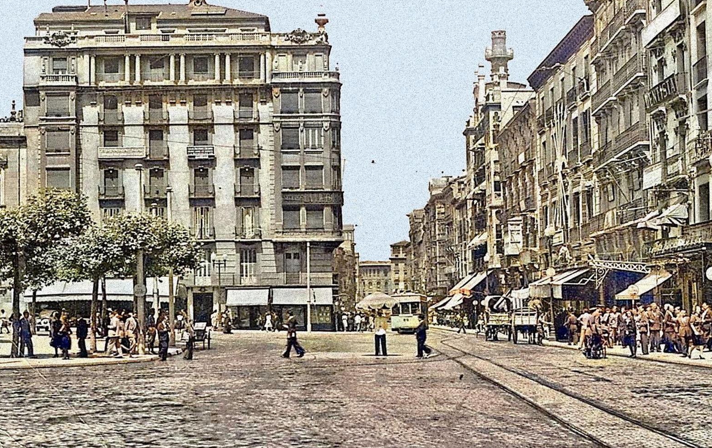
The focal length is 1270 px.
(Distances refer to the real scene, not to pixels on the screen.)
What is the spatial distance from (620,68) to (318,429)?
142 feet

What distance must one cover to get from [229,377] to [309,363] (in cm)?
696

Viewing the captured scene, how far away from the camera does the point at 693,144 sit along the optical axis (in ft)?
153

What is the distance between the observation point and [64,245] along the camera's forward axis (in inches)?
2087

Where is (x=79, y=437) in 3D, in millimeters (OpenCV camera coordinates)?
(-3576, 2759, 16488)

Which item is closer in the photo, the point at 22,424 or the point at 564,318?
the point at 22,424

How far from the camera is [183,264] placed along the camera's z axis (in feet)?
200

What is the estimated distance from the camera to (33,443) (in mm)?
15806

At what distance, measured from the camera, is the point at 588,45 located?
64473mm

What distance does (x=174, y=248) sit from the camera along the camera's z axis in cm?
5895

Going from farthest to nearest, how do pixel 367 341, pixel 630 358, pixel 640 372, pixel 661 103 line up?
pixel 367 341, pixel 661 103, pixel 630 358, pixel 640 372

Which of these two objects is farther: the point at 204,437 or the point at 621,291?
the point at 621,291

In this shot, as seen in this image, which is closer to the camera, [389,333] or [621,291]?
[621,291]

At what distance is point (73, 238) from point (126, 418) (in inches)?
1381

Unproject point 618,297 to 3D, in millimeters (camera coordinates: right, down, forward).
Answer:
(9767, 2734, 47044)

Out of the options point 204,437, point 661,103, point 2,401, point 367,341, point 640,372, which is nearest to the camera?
point 204,437

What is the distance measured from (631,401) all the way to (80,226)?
1429 inches

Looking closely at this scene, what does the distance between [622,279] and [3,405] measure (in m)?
38.7

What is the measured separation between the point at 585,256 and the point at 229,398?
4213 cm

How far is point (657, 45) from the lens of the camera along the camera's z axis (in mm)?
50970

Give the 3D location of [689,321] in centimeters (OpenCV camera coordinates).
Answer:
(960, 281, 3639)

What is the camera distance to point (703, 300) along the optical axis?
4697 centimetres

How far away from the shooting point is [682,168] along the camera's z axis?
4822 centimetres
